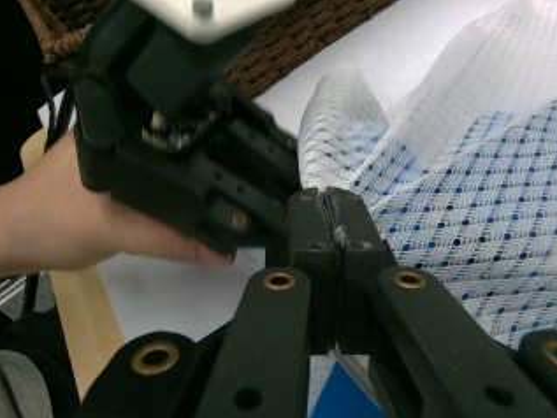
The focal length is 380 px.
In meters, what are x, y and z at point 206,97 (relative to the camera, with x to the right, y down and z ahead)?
(-0.029, -0.046, 0.158)

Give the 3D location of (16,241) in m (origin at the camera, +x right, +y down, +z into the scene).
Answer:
(-0.128, 0.016, 0.194)

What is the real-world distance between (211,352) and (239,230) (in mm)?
87

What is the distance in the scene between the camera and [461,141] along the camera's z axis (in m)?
0.24

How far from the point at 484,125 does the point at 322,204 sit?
0.20 meters

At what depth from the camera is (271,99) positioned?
1.111 feet

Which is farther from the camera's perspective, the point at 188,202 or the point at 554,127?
the point at 554,127

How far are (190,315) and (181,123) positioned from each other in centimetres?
14.5

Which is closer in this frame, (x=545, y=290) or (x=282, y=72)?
(x=545, y=290)

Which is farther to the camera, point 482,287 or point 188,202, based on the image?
point 482,287

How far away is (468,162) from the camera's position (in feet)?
0.75

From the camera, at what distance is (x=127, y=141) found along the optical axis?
13.7 centimetres

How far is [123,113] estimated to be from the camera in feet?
0.46

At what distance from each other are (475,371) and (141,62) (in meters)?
0.12

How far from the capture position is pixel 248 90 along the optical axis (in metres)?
0.34

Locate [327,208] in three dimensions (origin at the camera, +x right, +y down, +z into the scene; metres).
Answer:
(0.013, 0.000, 0.101)

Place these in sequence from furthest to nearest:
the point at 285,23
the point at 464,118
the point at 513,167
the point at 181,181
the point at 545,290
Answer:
the point at 285,23 → the point at 464,118 → the point at 513,167 → the point at 545,290 → the point at 181,181

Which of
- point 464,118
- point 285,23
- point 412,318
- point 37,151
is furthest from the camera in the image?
point 37,151

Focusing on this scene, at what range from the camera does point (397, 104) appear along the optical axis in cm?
28.0

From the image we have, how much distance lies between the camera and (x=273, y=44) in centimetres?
32.3

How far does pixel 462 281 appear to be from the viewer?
0.652ft

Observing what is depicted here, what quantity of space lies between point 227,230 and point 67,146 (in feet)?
0.31
